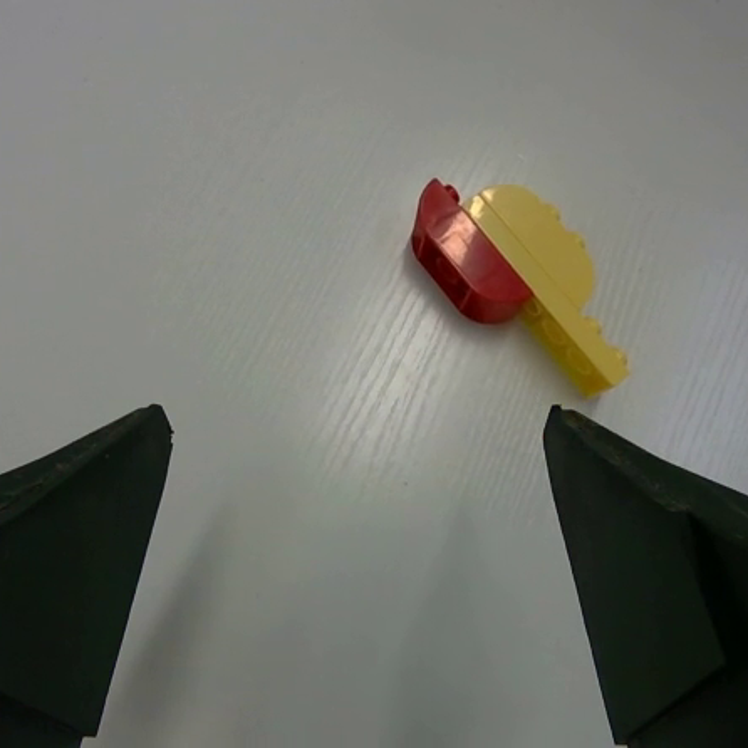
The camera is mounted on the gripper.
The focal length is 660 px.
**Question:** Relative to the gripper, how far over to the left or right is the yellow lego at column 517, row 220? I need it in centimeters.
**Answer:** 6.2 cm right or so.

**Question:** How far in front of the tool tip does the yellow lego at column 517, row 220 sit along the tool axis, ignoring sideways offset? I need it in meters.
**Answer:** The yellow lego at column 517, row 220: 0.127 m.

